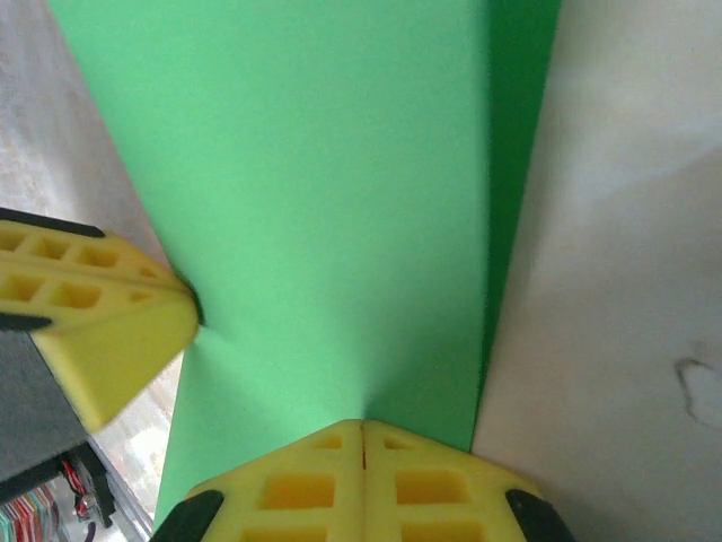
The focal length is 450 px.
Distance from camera to the paper at (328, 203): does it exceed 0.1 meters? Answer: no
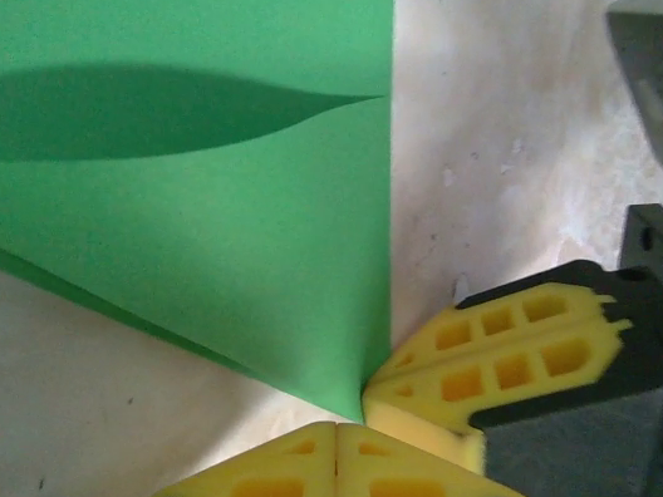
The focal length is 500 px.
Distance from camera to the folded green paper sheet at (190, 215): does it exceed 0.2 meters? Answer: no
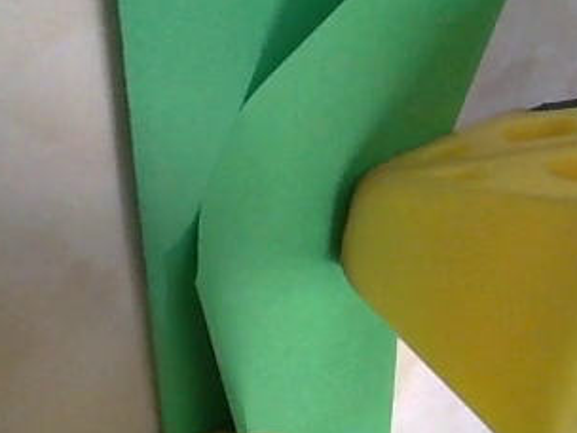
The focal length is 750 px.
Distance from camera to pixel (175, 209): does it exceed 0.19 meters? Answer: no
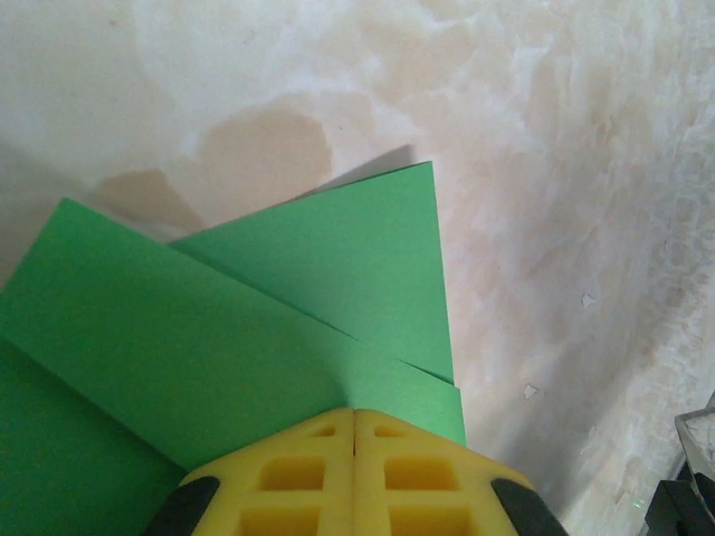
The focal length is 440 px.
Distance from camera to the green paper at (222, 313): does it exceed 0.1 meters? Answer: no
